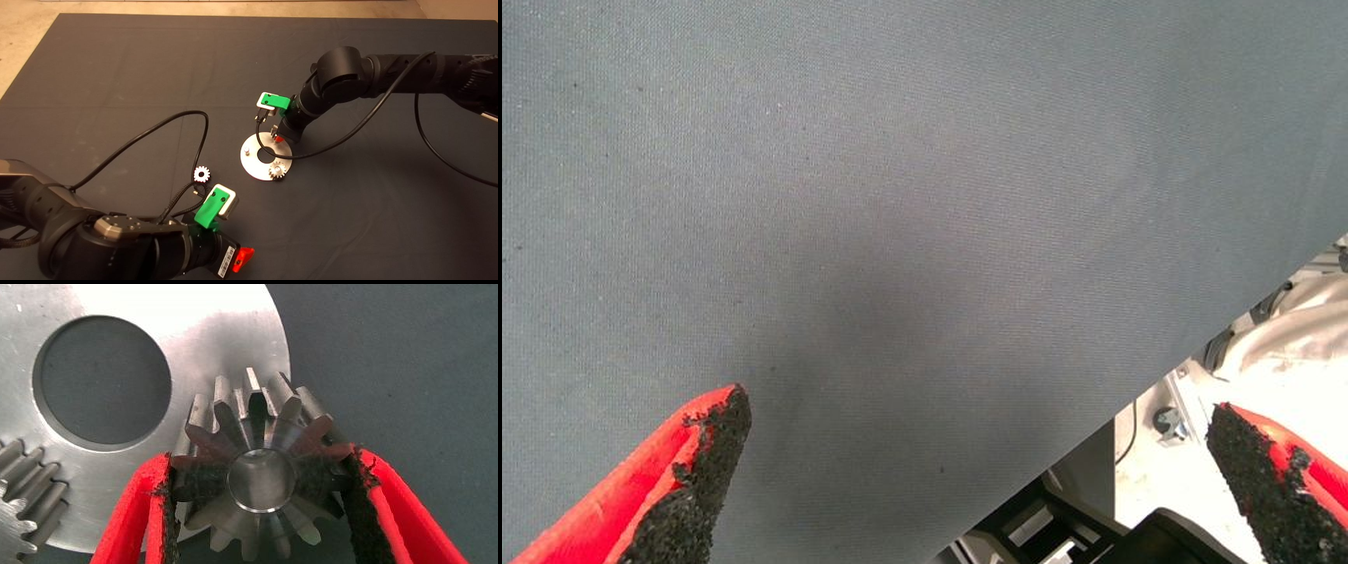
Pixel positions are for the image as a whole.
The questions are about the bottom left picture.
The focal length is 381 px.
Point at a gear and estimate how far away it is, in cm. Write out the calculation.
Pixel: (253, 468)
Edges: (176, 448), (349, 484)
Apparent span = √((349 - 176)² + (484 - 448)²) = 177 px
Actual span ≈ 4.0 cm
Distance = focal length × actual span / apparent span = 381 × 4.0 / 177 = 8.6 cm
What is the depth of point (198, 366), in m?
0.141
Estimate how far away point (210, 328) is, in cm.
13.8
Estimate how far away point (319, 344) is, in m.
0.145
